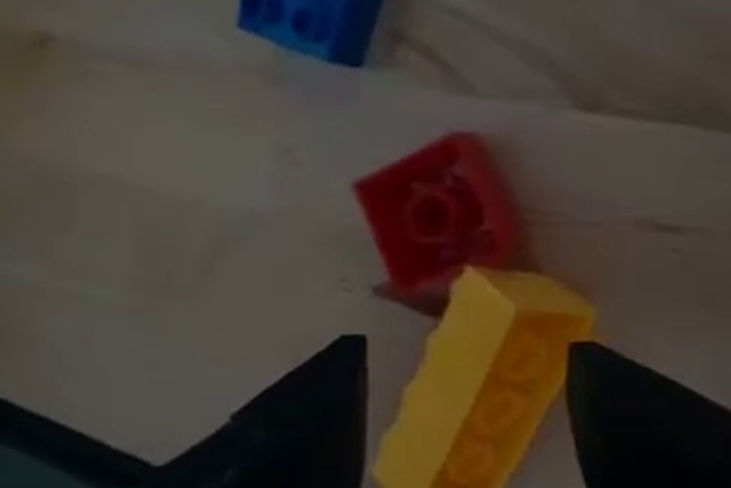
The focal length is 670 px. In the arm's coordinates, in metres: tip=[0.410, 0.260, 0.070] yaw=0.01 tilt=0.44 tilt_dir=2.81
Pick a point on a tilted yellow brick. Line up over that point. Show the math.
Tilted yellow brick: pixel (478, 394)
Where the gripper would land: (568, 261)
Error right in the picture: about -0.012 m
Error up in the picture: about -0.025 m
Picture right, in the arm's axes = (cos(yaw), sin(yaw)) = (cos(0.01), sin(0.01)) = (1.000, 0.010)
Picture up, in the arm's axes = (-sin(yaw), cos(yaw)) = (-0.010, 1.000)
Move = error right * picture right + error up * picture up = -0.012 * (1.000, 0.010) + (-0.025) * (-0.010, 1.000) = (-0.012, -0.025) m
Goal = tip + move = (0.410, 0.260) + (-0.012, -0.025) = (0.398, 0.235) m
Length of the move = sqrt((-0.012)^2 + (-0.025)^2) = 0.028 m
Already lined up (within 0.02 m)? 0.028 >= 0.02, so no
